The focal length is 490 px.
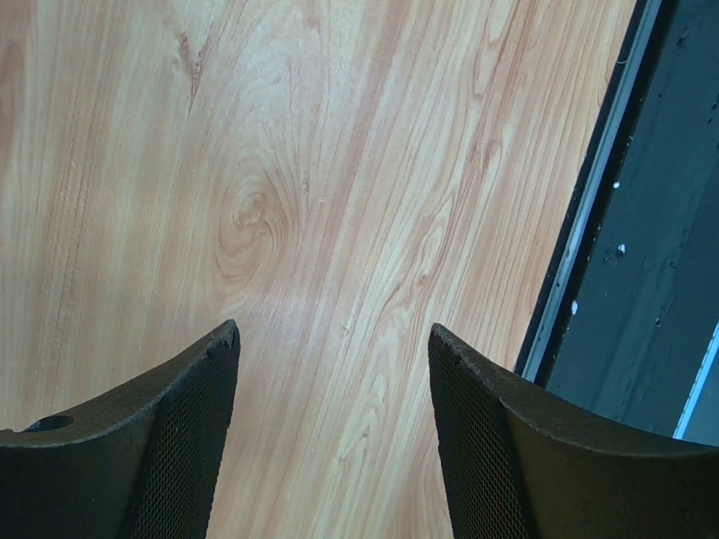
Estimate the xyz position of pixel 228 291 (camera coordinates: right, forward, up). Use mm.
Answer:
(-59, 215, -10)

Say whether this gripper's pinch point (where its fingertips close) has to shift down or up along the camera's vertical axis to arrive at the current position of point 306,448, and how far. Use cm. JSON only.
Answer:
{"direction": "down", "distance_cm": 7.1}

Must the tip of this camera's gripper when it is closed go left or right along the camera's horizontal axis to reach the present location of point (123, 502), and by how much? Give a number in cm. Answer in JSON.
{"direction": "left", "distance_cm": 2.5}

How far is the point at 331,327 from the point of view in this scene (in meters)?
0.237

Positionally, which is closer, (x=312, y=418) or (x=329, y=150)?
(x=329, y=150)

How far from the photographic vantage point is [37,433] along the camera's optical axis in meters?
0.063

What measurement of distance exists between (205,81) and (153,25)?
27mm

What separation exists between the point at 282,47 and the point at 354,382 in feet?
0.526

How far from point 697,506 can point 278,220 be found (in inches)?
7.45

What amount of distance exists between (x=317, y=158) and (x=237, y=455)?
147 mm

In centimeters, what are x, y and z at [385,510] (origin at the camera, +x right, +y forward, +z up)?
(1.4, 27.3, -13.6)

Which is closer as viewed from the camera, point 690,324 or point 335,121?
point 335,121

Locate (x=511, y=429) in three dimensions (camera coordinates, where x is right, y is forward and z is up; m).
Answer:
(0.024, 0.079, -0.026)

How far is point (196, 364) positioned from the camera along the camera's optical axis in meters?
0.103

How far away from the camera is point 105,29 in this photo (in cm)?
17.7

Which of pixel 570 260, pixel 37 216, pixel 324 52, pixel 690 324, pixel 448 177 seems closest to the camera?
pixel 37 216

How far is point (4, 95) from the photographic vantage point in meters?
0.170

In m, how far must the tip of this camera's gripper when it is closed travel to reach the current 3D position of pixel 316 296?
0.083

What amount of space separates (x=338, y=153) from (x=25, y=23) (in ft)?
0.417

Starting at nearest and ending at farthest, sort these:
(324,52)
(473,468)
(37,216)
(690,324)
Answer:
(473,468), (37,216), (324,52), (690,324)

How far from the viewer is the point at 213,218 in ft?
0.675

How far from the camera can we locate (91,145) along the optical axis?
0.184 m

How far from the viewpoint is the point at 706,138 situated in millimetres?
289

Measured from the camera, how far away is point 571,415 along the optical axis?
83 mm

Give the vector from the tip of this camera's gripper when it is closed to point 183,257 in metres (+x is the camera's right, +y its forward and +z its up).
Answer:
(-0.067, 0.056, 0.026)

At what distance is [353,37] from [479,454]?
180 mm

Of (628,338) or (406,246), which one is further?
(628,338)
